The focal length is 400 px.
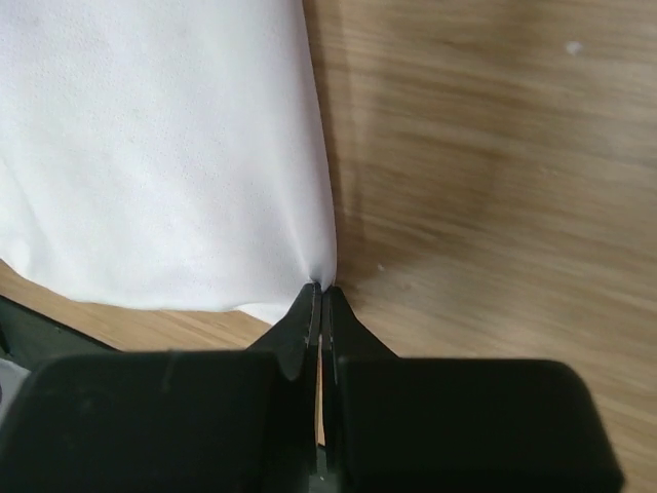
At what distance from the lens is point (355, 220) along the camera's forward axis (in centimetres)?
13.5

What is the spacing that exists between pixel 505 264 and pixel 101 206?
0.525 feet

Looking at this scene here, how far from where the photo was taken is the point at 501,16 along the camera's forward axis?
0.09 metres

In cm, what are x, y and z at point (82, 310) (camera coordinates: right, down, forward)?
(-16.5, 4.3, 26.6)

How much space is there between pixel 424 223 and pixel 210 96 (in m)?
0.08

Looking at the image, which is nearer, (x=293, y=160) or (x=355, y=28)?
(x=355, y=28)

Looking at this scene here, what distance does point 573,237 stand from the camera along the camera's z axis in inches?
4.28

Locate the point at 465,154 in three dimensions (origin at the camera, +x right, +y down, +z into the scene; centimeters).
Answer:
(3.6, -2.5, 10.8)

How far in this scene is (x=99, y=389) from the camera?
33mm

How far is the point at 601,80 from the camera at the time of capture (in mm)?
87

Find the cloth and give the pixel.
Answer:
[155,154]

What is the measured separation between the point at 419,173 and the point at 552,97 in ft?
0.12

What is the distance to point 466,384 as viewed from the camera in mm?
33

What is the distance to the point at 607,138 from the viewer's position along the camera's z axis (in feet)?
0.30

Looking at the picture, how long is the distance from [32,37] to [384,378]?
0.558 feet

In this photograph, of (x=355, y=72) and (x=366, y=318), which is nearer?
(x=355, y=72)

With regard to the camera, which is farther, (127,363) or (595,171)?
(595,171)

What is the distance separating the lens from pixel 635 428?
13.8 centimetres
